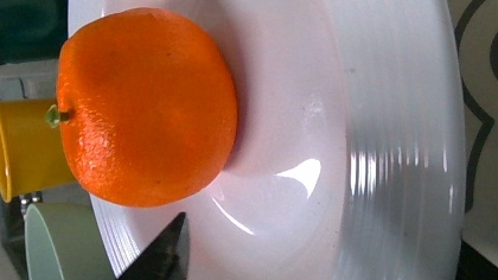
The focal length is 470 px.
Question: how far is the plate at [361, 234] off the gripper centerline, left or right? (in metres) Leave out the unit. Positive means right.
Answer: 0.014

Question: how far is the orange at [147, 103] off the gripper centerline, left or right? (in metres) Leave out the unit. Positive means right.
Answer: -0.043

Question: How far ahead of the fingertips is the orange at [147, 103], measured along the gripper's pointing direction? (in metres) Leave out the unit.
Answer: 0.059

